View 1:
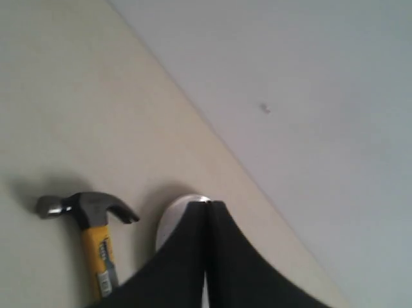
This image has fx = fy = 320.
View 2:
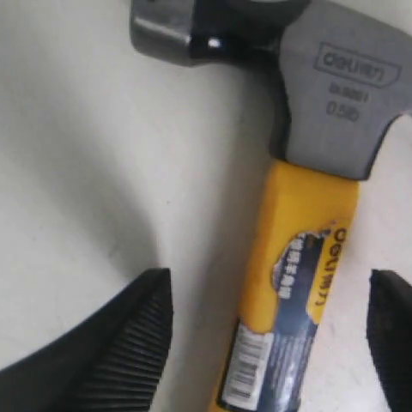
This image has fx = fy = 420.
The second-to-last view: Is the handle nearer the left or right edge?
left
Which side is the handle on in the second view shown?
right
